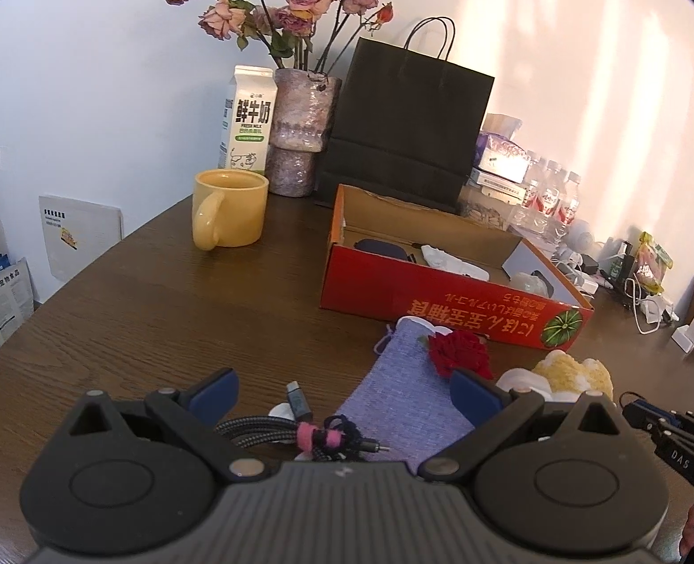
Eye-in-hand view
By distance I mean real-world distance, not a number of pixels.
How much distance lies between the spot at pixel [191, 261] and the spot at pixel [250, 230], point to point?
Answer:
~8.7 centimeters.
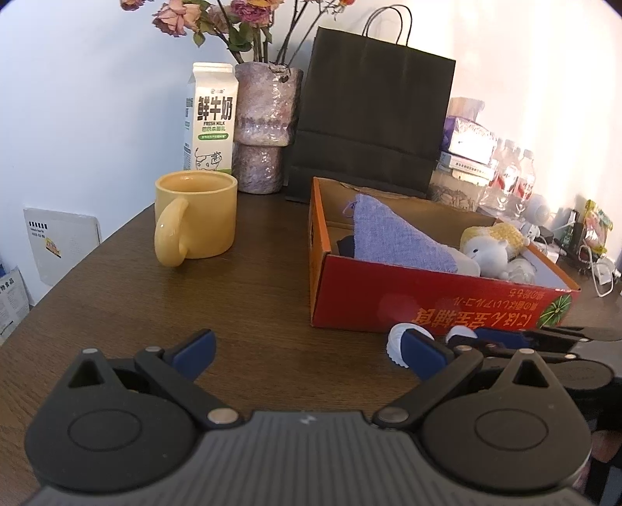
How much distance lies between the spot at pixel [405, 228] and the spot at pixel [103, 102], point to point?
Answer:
~75.6 centimeters.
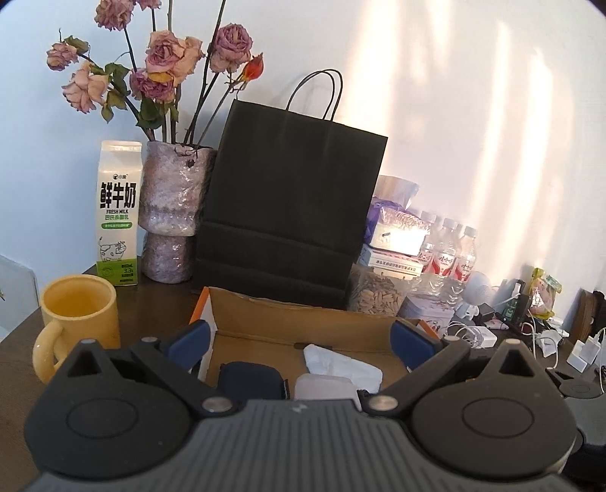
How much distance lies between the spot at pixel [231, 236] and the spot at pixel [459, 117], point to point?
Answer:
~54.6 centimeters.
